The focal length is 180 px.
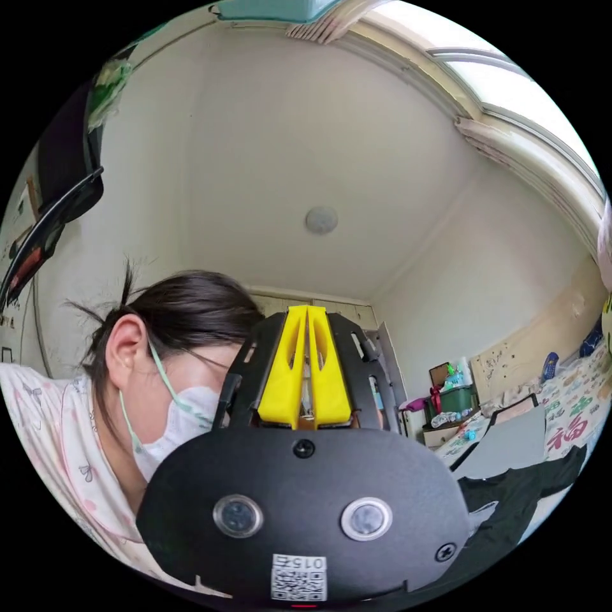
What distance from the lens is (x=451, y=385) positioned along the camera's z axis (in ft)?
7.448

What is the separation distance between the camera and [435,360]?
2949mm

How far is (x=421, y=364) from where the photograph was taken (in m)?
3.232

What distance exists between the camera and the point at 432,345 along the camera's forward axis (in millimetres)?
3079

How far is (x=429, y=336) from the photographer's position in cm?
318.8

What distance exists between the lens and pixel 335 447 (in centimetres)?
4.4

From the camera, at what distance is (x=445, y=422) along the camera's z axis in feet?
6.154

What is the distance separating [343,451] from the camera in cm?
4.3
